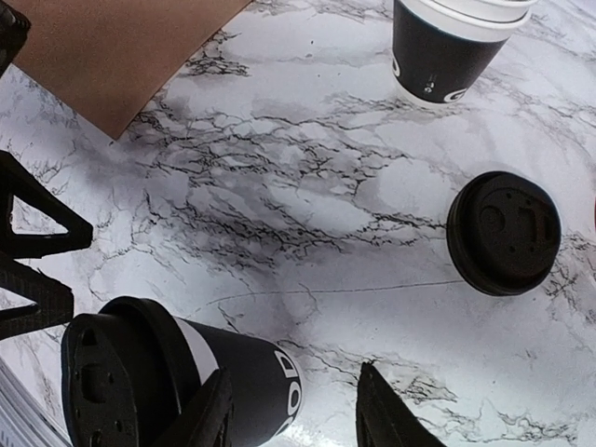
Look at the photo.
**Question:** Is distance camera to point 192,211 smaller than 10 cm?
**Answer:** no

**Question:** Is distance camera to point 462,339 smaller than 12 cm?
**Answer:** no

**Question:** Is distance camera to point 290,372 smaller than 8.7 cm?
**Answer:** no

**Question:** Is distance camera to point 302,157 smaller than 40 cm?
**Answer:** yes

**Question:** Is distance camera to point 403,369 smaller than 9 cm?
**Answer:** no

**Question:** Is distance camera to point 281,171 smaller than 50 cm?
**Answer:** yes

